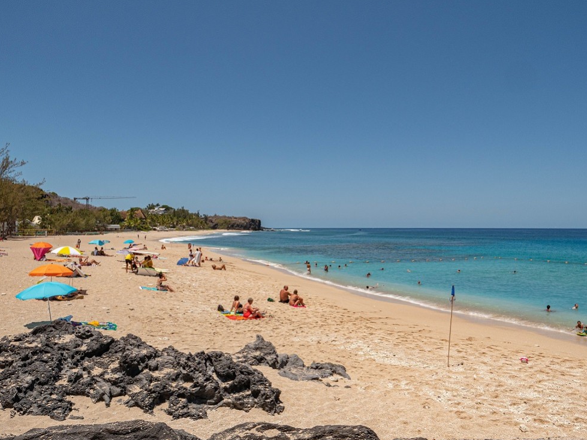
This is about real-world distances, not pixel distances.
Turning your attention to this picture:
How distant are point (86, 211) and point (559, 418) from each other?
79.8 m

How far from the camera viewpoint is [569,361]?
939 centimetres

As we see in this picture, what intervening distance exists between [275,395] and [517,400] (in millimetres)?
4689

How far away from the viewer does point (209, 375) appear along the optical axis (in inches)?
238

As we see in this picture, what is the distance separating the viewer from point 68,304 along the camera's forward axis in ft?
38.2

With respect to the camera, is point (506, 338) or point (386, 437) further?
point (506, 338)

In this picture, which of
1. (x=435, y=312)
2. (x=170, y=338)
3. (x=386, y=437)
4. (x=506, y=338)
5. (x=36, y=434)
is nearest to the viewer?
(x=36, y=434)

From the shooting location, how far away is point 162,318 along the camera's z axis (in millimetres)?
11045

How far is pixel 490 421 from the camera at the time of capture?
19.2ft

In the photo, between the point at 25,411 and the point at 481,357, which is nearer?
the point at 25,411

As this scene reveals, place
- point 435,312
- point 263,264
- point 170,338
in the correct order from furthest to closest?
point 263,264 → point 435,312 → point 170,338

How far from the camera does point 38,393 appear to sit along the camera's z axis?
548 centimetres

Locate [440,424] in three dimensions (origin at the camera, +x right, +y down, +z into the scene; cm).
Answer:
(233, 325, 559)

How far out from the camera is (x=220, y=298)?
596 inches

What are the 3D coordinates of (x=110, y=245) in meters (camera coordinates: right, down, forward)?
(-21.77, 3.08, 42.36)

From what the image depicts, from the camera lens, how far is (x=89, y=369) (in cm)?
638

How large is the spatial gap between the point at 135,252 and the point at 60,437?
19.6 m

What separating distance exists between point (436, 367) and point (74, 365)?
7.64m

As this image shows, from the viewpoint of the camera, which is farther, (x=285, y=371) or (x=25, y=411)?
(x=285, y=371)

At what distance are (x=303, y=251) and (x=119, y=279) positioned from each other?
4049 centimetres

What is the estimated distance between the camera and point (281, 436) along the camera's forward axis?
4.50 meters

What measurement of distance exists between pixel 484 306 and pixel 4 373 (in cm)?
1880

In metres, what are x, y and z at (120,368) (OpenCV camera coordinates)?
(-3.07, 2.65, 6.33)
